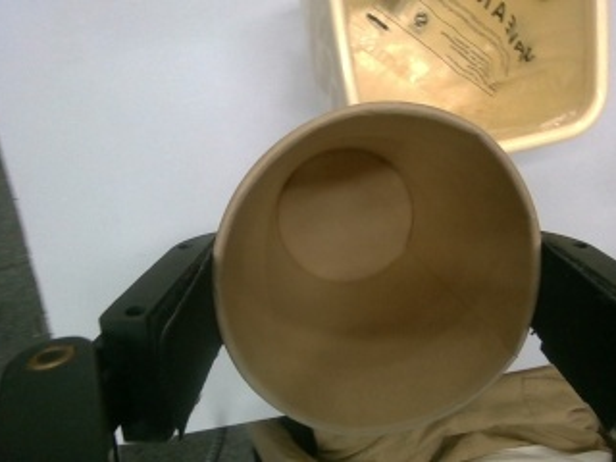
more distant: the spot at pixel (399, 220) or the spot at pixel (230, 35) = The spot at pixel (230, 35).
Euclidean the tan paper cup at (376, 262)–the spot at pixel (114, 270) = 308 mm.
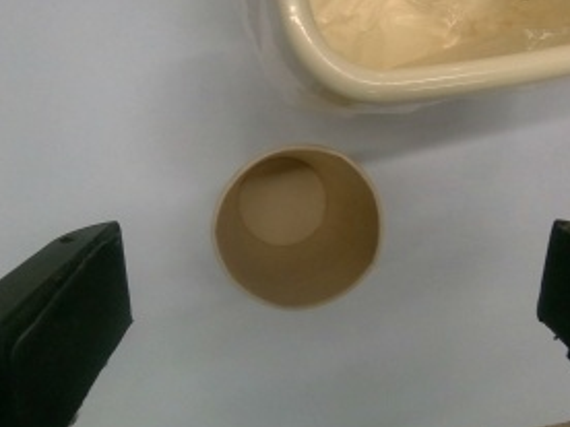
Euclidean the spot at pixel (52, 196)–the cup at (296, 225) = 141 mm.
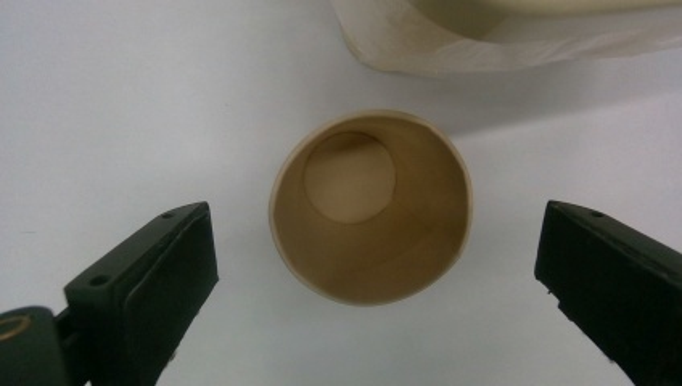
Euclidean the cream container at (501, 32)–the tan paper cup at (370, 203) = 147 mm.
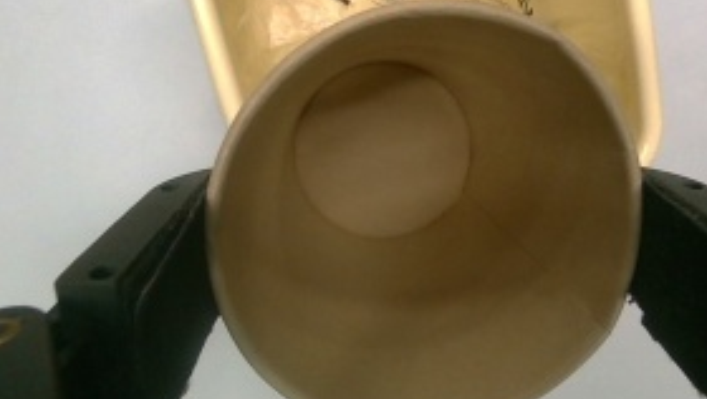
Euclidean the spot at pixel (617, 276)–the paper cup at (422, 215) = 80 mm.
